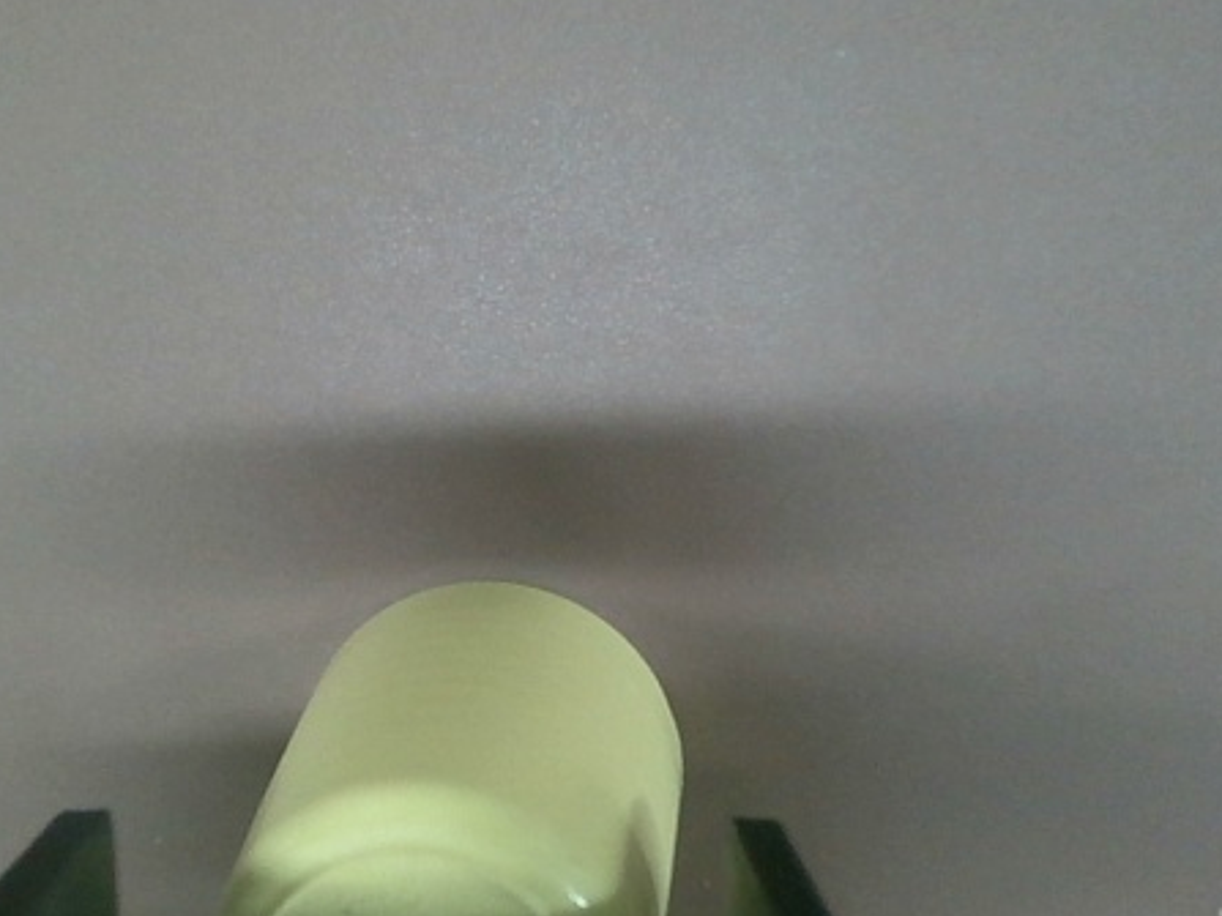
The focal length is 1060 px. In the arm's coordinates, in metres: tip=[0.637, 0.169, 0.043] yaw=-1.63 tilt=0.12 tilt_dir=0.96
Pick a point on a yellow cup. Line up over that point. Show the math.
Yellow cup: at (452, 865)
Spot straight below the gripper: (432, 846)
Error right in the image ≈ 0.009 m
Error up in the image ≈ 0.015 m
Image right, in the arm's axes = (cos(yaw), sin(yaw)) = (cos(-1.63), sin(-1.63)) = (-0.059, -0.998)
Image up, in the arm's axes = (-sin(yaw), cos(yaw)) = (0.998, -0.059)
Move = error right × image right + error up × image up = 0.009 × (-0.059, -0.998) + 0.015 × (0.998, -0.059) = (0.014, -0.010) m
New position = tip + move = (0.637, 0.169) + (0.014, -0.010) = (0.651, 0.159) m
Distance to move = √(0.014² + (-0.010)²) = 0.017 m
Lined up already (within 0.02 m)? 0.017 < 0.02, so yes
